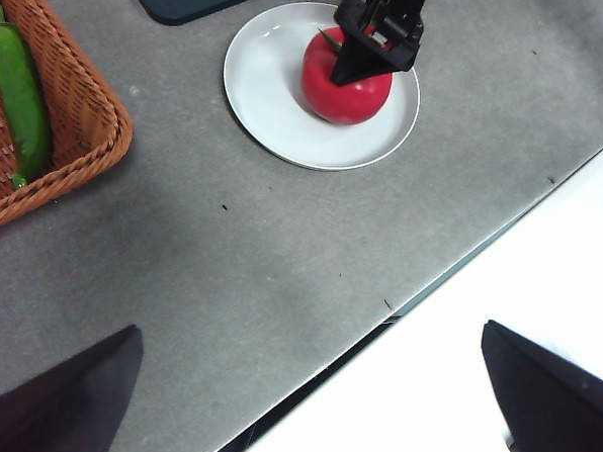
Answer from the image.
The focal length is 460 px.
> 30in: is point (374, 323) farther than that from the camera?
No
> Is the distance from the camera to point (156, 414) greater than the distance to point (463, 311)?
No
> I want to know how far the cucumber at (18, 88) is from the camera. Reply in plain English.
It's roughly 14.1in from the lens.
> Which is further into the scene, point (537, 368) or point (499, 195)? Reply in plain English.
Point (499, 195), it's more distant.
